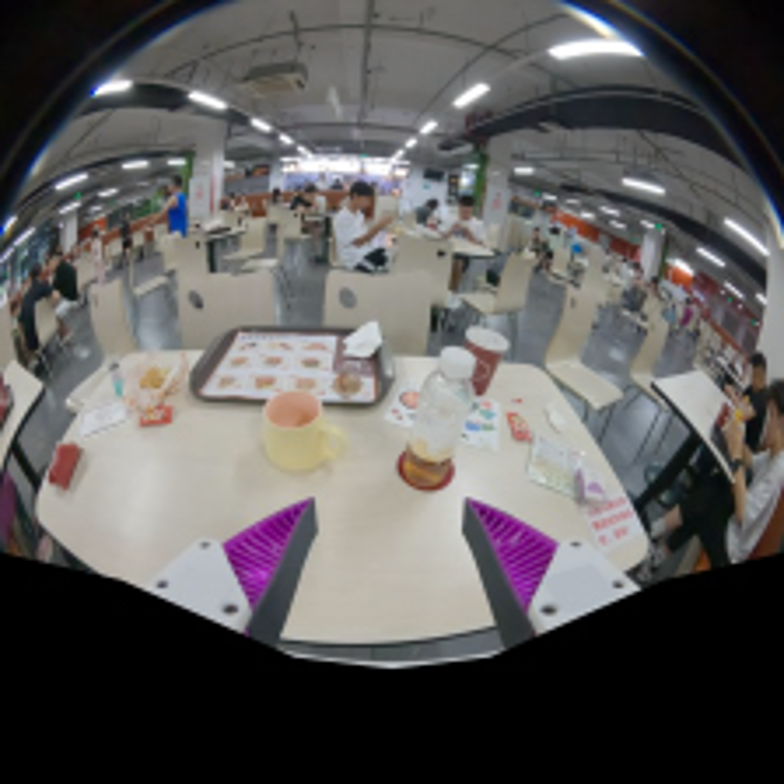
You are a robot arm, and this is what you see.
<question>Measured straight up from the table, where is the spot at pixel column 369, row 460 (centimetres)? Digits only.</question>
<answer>0.0</answer>
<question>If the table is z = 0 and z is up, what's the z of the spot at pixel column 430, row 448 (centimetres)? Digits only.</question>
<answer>8.6</answer>
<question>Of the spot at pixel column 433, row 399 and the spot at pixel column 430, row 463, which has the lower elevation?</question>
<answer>spot at pixel column 430, row 463</answer>
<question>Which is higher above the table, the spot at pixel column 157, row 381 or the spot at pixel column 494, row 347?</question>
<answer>spot at pixel column 494, row 347</answer>
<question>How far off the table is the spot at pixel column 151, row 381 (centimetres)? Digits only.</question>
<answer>3.7</answer>
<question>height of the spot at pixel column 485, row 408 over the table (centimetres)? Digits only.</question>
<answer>0.0</answer>
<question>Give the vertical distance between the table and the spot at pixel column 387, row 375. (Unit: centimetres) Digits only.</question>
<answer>2.6</answer>
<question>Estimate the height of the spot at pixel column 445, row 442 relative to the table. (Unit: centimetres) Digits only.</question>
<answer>9.9</answer>
